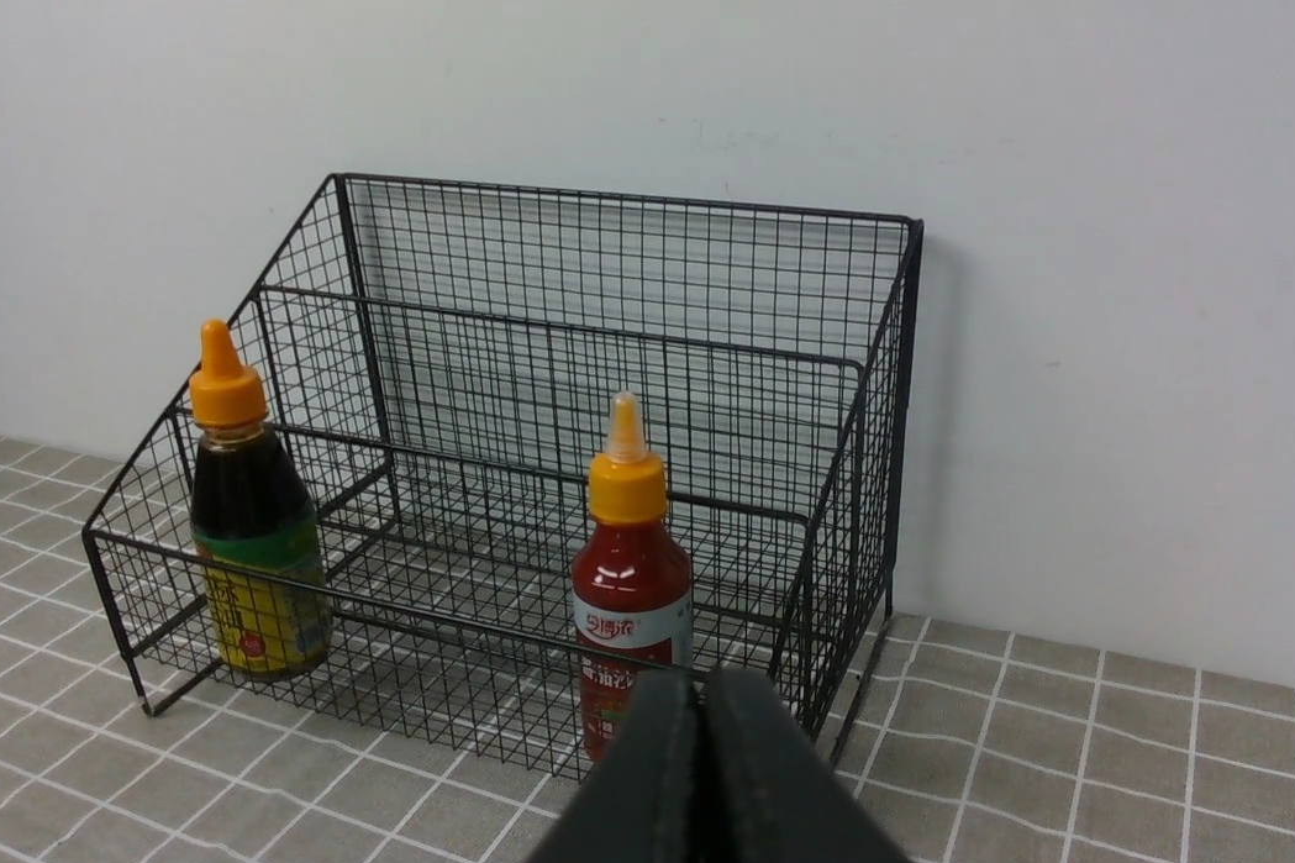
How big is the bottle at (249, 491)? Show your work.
Physical size: about 18.1 cm
Edges: (227, 327), (275, 680)
Size in pixels = sqrt((275 - 227)^2 + (680 - 327)^2) = 356 px
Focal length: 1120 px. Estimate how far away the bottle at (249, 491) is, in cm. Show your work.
Distance from the camera = focal length * physical size / size in pixels = 1120 * 18.1 / 356 = 56.9 cm
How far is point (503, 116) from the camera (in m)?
0.633
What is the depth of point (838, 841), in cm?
8.1
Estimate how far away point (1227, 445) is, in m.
0.557
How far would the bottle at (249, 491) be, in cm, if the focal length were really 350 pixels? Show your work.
Distance from the camera = focal length * physical size / size in pixels = 350 * 18.1 / 356 = 17.8 cm
